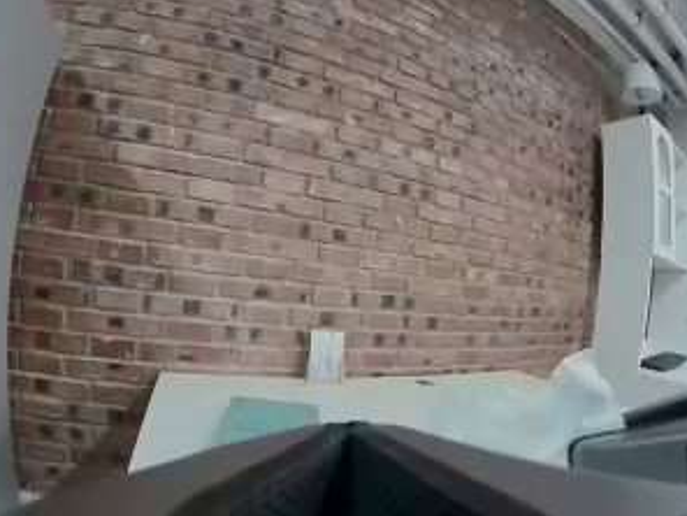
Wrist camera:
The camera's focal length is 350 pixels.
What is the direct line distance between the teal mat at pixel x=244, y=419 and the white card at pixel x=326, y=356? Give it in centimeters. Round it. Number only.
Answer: 38
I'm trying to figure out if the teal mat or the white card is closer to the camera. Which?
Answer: teal mat
